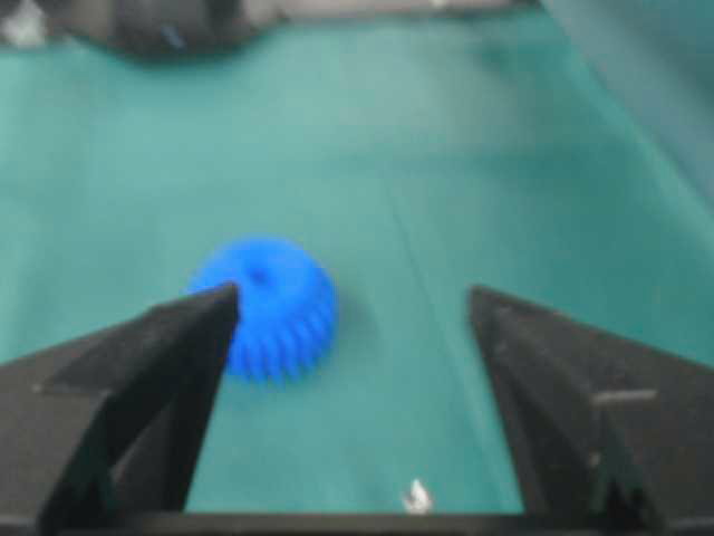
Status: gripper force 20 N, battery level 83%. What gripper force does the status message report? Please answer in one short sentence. The reported gripper force is 20 N.
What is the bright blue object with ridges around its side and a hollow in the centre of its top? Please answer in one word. Gear
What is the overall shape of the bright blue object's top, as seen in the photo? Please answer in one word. Round
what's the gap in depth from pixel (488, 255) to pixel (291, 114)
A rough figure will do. 119 mm
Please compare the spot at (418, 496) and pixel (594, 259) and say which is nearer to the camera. The spot at (418, 496)
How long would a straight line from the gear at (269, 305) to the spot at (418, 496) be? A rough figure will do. 117 mm
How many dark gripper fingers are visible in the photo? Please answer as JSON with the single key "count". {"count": 2}
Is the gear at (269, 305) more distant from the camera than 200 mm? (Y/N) Y
